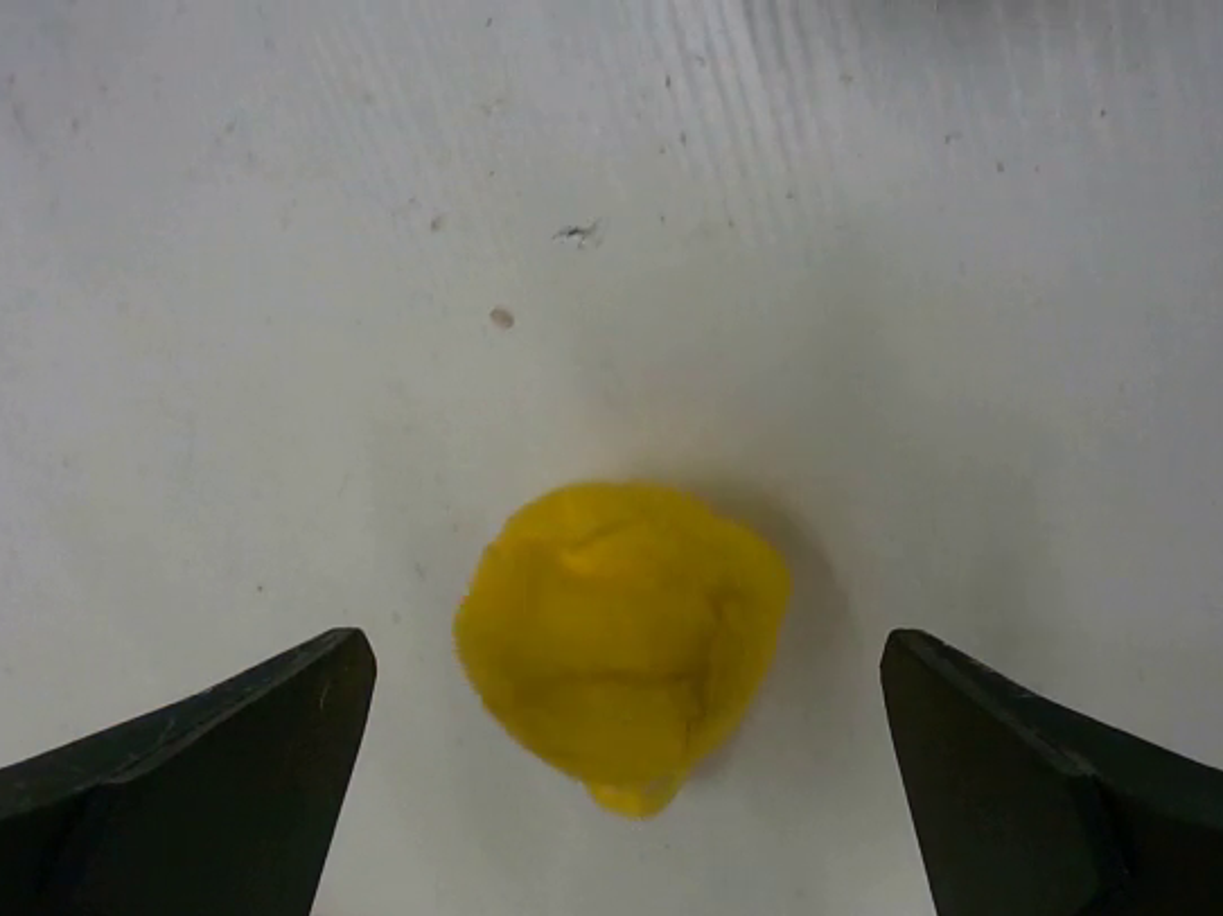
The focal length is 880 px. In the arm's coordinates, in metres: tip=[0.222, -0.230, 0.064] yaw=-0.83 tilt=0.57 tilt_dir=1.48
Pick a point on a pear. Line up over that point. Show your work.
Pear: at (623, 637)
Spot straight below the gripper: (639, 632)
Error right in the picture ~ -0.003 m
Error up in the picture ~ -0.002 m
Picture right, in the arm's axes = (cos(yaw), sin(yaw)) = (cos(-0.83), sin(-0.83)) = (0.675, -0.738)
Picture up, in the arm's axes = (-sin(yaw), cos(yaw)) = (0.738, 0.675)
Move = error right * picture right + error up * picture up = -0.003 * (0.675, -0.738) + (-0.002) * (0.738, 0.675) = (-0.004, 0.001) m
New position = tip + move = (0.222, -0.230) + (-0.004, 0.001) = (0.218, -0.229) m
Length of the move = sqrt((-0.004)**2 + 0.001**2) = 0.004 m
Lined up to begin with (within 0.02 m)? 0.004 < 0.02, so yes
